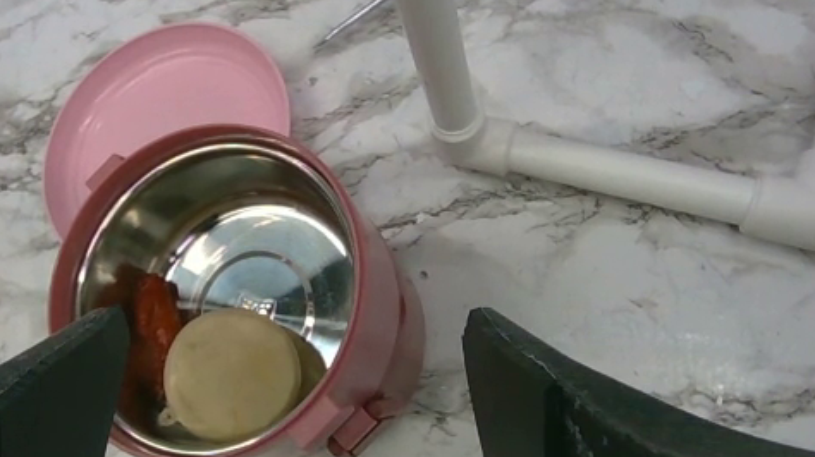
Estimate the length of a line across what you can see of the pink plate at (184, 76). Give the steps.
Actual span ≈ 18.9 cm
Edges: (45, 162), (270, 58)
Span in pixels = sqrt((270 - 45)^2 + (162 - 58)^2) = 248 px
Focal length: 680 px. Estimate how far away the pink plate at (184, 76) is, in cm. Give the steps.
Distance from the camera = focal length * actual span / span in pixels = 680 * 18.9 / 248 = 51.8 cm
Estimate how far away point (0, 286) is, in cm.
52.1
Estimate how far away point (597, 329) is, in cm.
37.5
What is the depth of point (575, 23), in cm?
43.6
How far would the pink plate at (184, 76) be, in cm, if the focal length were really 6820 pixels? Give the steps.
Distance from the camera = focal length * actual span / span in pixels = 6820 * 18.9 / 248 = 519.7 cm
